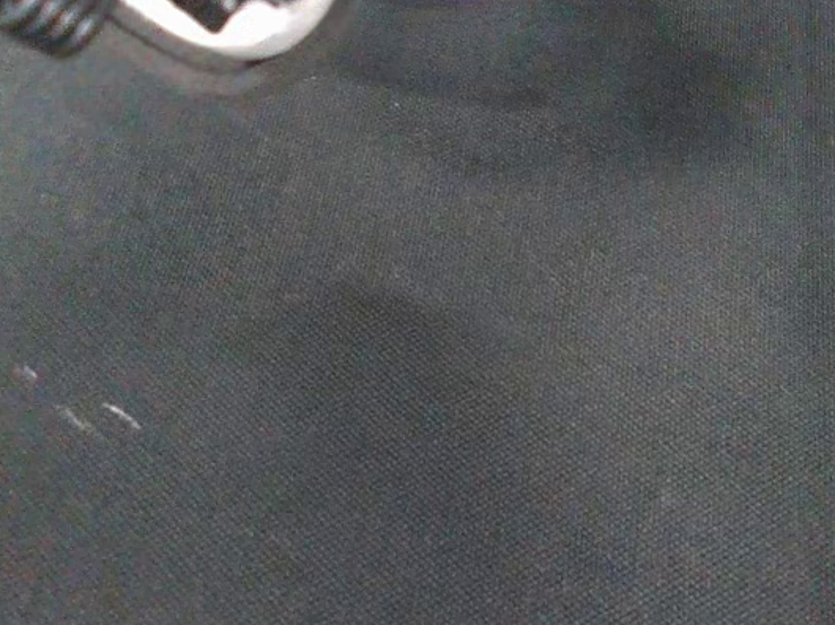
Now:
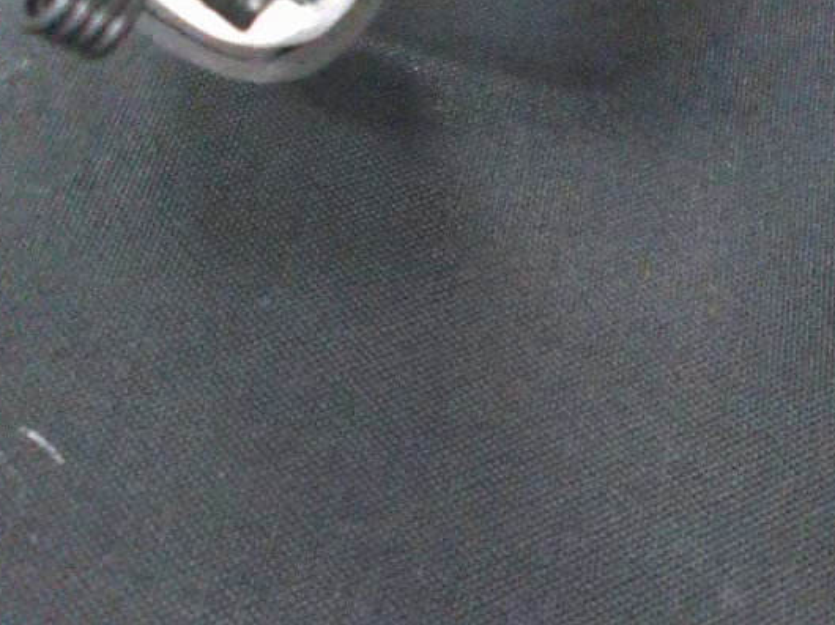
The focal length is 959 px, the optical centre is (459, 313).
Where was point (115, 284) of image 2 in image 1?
[169, 290]
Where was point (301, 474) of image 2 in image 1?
[324, 426]
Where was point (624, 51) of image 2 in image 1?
[566, 77]
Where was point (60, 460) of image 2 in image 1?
[137, 426]
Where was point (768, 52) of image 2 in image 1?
[685, 69]
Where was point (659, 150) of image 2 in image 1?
[598, 155]
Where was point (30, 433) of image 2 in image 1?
[112, 408]
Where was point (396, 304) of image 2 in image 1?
[391, 291]
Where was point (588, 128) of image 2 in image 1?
[539, 141]
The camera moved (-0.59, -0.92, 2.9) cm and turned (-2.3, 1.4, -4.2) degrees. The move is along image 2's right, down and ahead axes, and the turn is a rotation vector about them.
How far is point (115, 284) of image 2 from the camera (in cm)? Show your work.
Same point in image 1: (169, 290)
Lens distortion: small
Corrected for the turn = (169, 290) rotated by (2.3, -1.4, 4.2) degrees = (146, 229)
Disparity in y = 229 - 284 = -55 px
Pixels from centre = 229 - 313 = -84 px
Depth = (focal length * move down - pixels from centre * move ahead) / disparity = (959 * (-0.92) - (-84) * 2.9) / (-55) = (-882.28 - (-243.6)) / (-55) = -638.68 / (-55) = 11.6 cm
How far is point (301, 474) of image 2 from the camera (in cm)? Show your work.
Same point in image 1: (324, 426)
Lens distortion: small
Corrected for the turn = (324, 426) rotated by (2.3, -1.4, 4.2) degrees = (294, 376)
Disparity in y = 376 - 474 = -98 px
Pixels from centre = 376 - 313 = 63 px
Depth = (focal length * move down - pixels from centre * move ahead) / disparity = (959 * (-0.92) - 63 * 2.9) / (-98) = (-882.28 - 182.7) / (-98) = -1064.98 / (-98) = 10.9 cm
